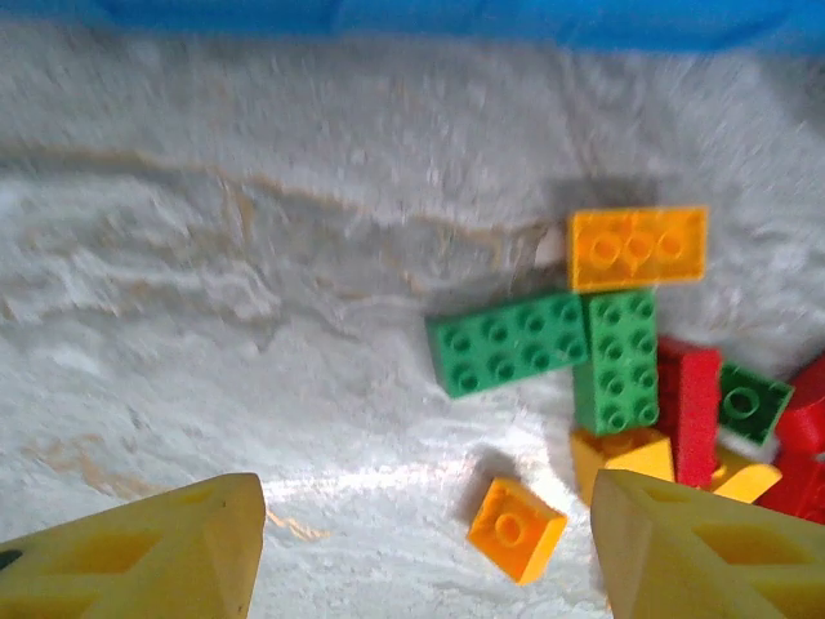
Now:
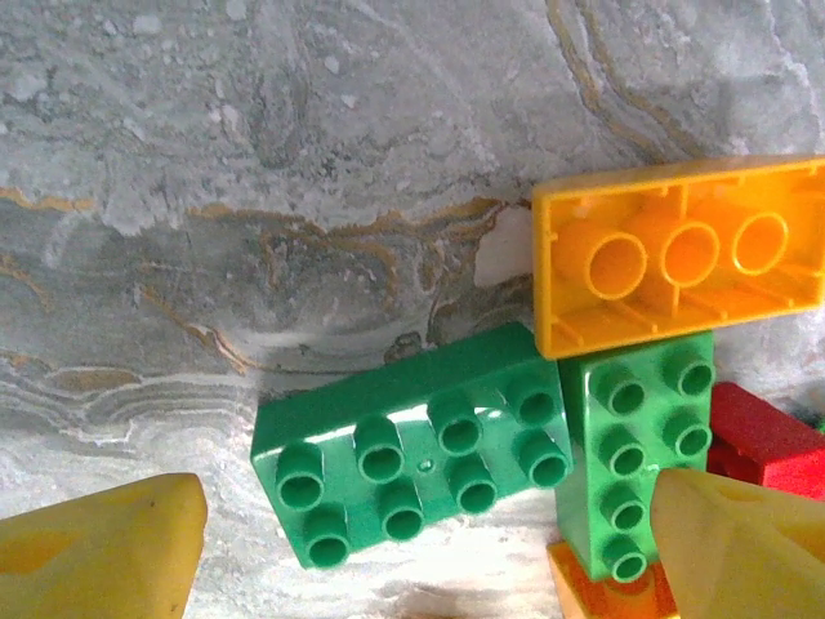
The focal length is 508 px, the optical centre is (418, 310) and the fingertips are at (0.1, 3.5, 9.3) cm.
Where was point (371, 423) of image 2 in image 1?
[491, 319]
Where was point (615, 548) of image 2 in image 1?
[609, 410]
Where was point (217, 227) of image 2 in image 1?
[421, 225]
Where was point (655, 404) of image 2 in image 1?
[627, 324]
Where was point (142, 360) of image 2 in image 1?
[375, 287]
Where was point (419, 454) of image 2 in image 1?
[513, 338]
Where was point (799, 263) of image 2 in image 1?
[689, 258]
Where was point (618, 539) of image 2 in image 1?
[610, 404]
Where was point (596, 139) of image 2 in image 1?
[594, 196]
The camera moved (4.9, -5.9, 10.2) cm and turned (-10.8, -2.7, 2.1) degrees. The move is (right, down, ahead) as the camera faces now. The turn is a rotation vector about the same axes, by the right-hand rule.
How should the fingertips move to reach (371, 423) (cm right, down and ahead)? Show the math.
Match in image 1: (491, 319)
Lens distortion: small
Corrected for the turn = (491, 319) rotated by (10.8, 2.7, -2.1) degrees = (515, 219)
Shift in y = 219 − 423 = -204 px
Pixels from centre = 219 − 310 = -91 px
Depth = (focal length × move down − pixels from centre × move ahead) ÷ shift = (508 × (-5.9) − (-91) × 10.2) ÷ (-204) = (-2997.2 − (-928.2)) ÷ (-204) = -2069 ÷ (-204) = 10.1 cm
Right of the camera = (x − centre x) × depth ÷ focal length = (371 − 418) × 10.1 ÷ 508 = -0.9 cm
Down from the camera = (y − centre y) × depth ÷ focal length = (423 − 310) × 10.1 ÷ 508 = 2.2 cm
From the fingertips = (right, down, depth) − fingertips = (-0.9, 2.2, 10.1) − (0.1, 3.5, 9.3) = (-1.0, -1.3, 0.8) cm
If I closed now, would that point be between the fingertips? maybe
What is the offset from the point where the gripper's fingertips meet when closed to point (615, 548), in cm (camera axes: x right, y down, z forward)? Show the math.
Match in image 1: (609, 410)
Lens distortion: small
Corrected for the turn = (609, 410) rotated by (10.8, 2.7, -2.1) degrees = (635, 306)
Shift in y = 306 − 548 = -242 px
Pixels from centre = 306 − 310 = -4 px
Depth = (focal length × move down − pixels from centre × move ahead) ÷ shift = (508 × (-5.9) − (-4) × 10.2) ÷ (-242) = (-2997.2 − (-40.8)) ÷ (-242) = -2956.4 ÷ (-242) = 12.2 cm
Right of the camera = (x − centre x) × depth ÷ focal length = (615 − 418) × 12.2 ÷ 508 = 4.7 cm
Down from the camera = (y − centre y) × depth ÷ focal length = (548 − 310) × 12.2 ÷ 508 = 5.7 cm
From the fingertips = (right, down, depth) − fingertips = (4.7, 5.7, 12.2) − (0.1, 3.5, 9.3) = (4.6, 2.2, 2.9) cm
If I closed now, would that point be between the fingertips? no
